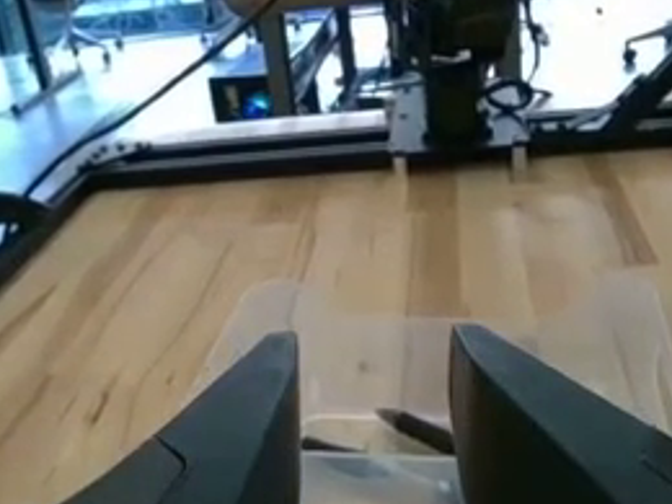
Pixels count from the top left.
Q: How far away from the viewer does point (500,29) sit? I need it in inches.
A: approximately 28.4in
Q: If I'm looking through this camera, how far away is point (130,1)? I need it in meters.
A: approximately 4.169m
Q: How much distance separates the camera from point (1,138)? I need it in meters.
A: approximately 3.793m
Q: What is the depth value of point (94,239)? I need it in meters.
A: approximately 0.715m
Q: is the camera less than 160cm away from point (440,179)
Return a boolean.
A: true
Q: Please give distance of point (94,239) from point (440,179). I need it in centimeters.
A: approximately 30.9cm
